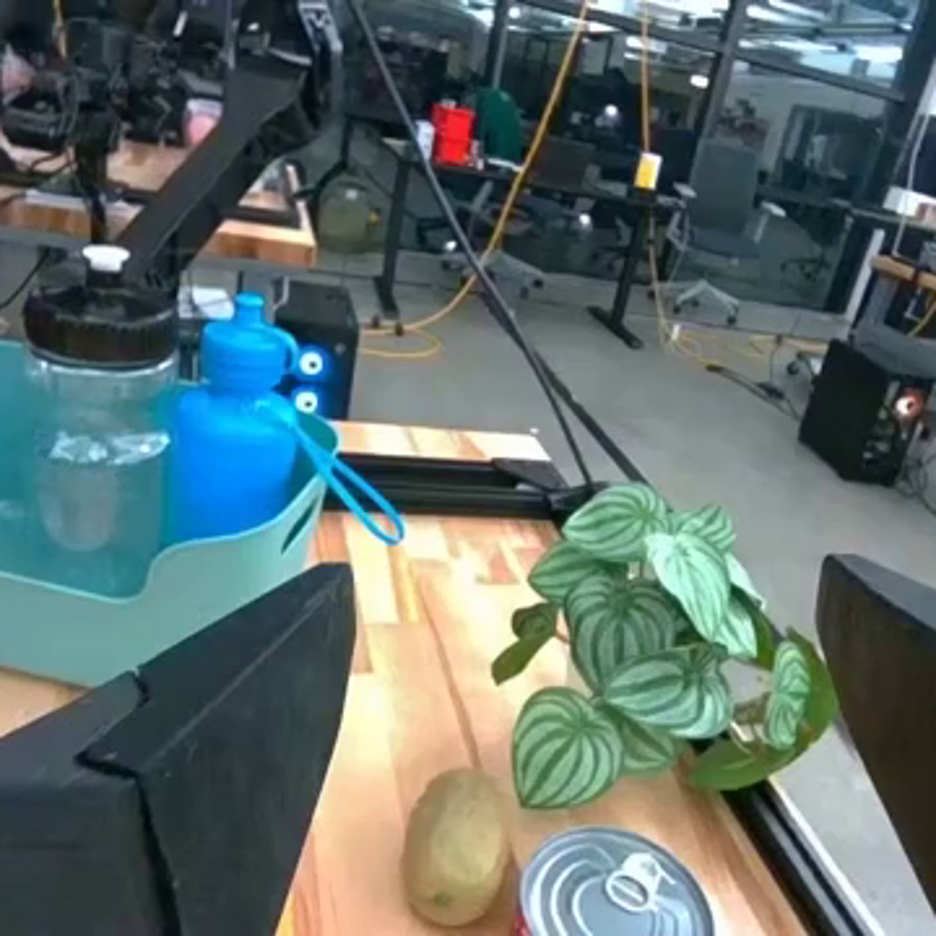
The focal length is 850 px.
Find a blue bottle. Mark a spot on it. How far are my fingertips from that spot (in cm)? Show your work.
Where the fingertips would meet: pixel (607, 613), depth ≈ 10.9 cm
Blue bottle: pixel (232, 440), depth ≈ 46.9 cm
Forward = object depth - fingertip depth = 46.9 - 10.9 = 36.0 cm
Right of the fingertips ≈ -17.3 cm
Down from the fingertips ≈ -3.4 cm
Total distance = sqrt(forward^2 + right^2 + down^2) = sqrt(36.0^2 + (-17.3)^2 + (-3.4)^2) = 40.1 cm
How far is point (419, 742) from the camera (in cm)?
47.6
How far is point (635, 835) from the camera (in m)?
0.41
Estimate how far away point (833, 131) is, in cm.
485.9
